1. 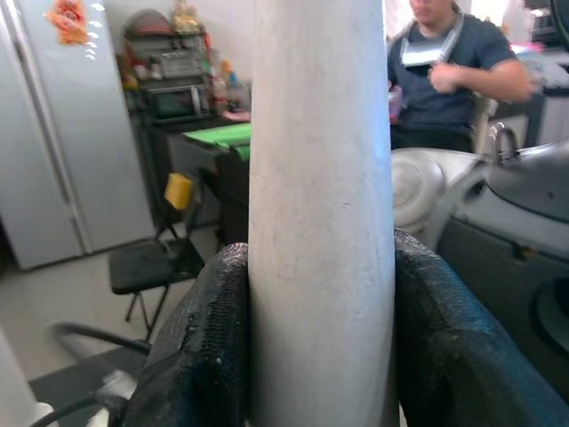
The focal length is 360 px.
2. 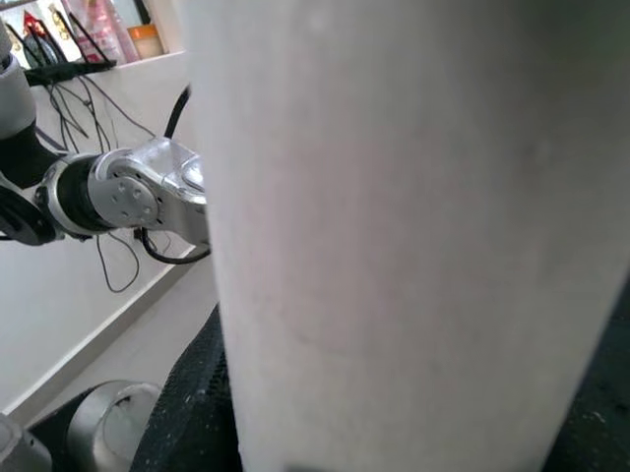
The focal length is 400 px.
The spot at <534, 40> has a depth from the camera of 40 mm.
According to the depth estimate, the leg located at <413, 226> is 48 mm from the camera.
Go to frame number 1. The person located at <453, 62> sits 1025 mm from the camera.
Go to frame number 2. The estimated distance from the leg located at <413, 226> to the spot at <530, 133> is 16 mm.
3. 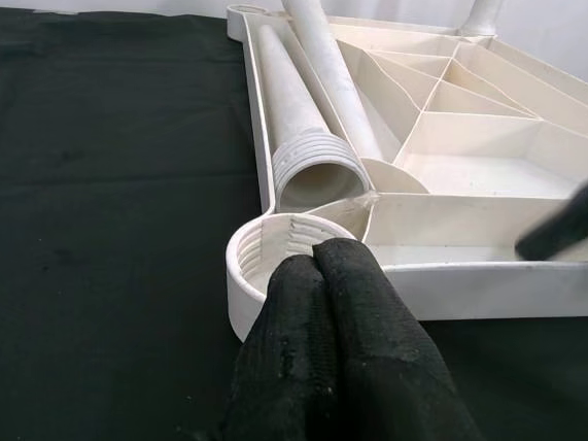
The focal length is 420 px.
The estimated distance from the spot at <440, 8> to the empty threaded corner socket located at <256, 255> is 691 mm.
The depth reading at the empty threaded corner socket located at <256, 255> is 173 mm.
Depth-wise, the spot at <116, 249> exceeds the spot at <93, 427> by 72 mm.
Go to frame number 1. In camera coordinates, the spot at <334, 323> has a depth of 68 mm.
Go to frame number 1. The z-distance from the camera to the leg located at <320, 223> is 68 mm.
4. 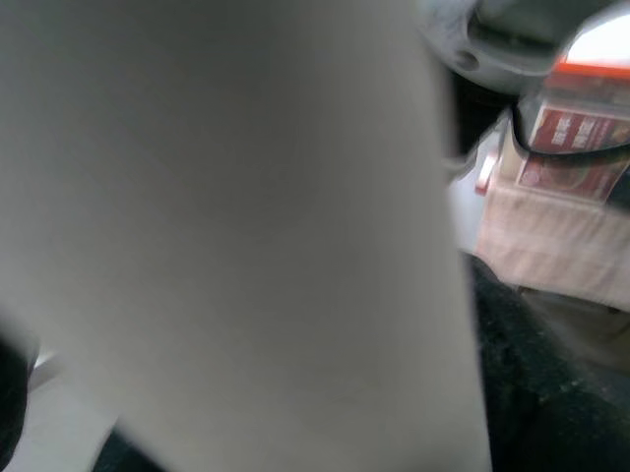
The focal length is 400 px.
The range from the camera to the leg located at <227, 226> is 78 mm.
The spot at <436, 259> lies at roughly 51 mm from the camera.
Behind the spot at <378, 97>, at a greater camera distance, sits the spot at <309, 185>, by 20 mm.
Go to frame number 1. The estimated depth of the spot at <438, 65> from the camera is 1010 mm.
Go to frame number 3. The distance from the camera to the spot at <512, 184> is 310 mm.
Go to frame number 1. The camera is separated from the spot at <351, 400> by 67 mm.
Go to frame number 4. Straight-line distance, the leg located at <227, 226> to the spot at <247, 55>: 31 mm.
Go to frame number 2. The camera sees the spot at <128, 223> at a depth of 296 mm.
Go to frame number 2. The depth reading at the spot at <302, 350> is 57 mm.
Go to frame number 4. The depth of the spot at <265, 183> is 76 mm.
